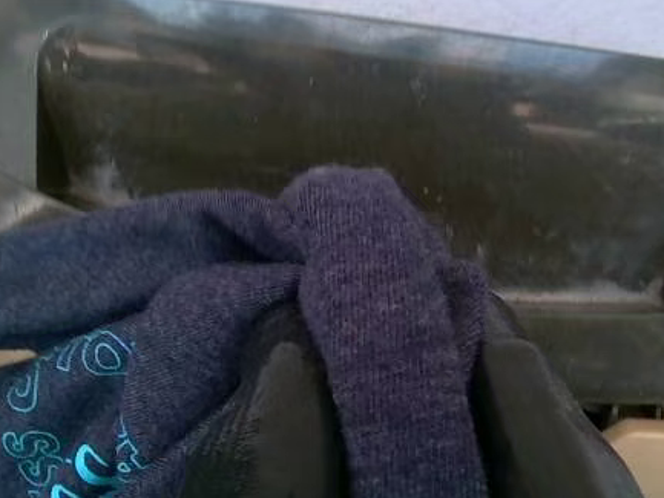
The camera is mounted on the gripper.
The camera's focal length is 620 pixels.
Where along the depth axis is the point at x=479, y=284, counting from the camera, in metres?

0.079 metres

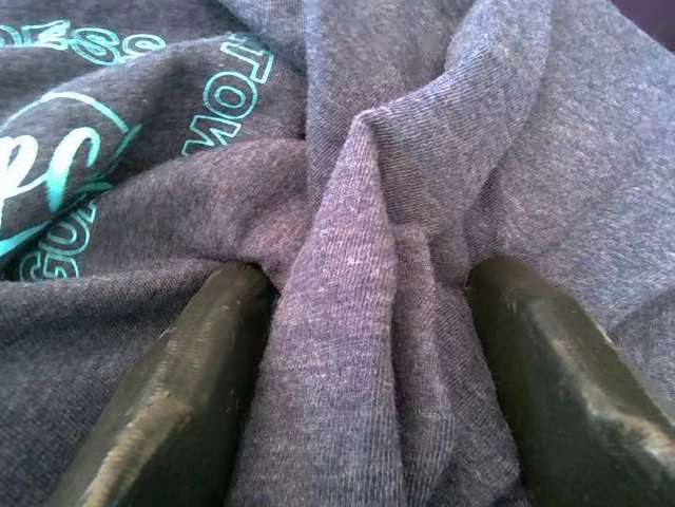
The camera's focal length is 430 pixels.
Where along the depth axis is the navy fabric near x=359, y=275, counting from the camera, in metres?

0.069 metres

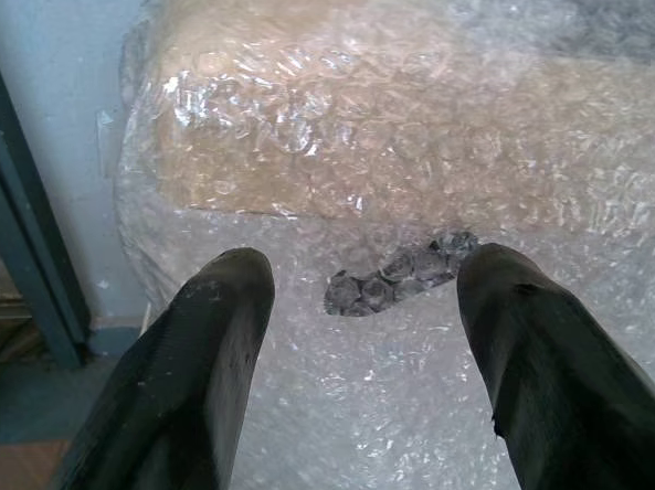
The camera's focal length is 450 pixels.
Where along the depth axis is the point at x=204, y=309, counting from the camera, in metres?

0.070 metres

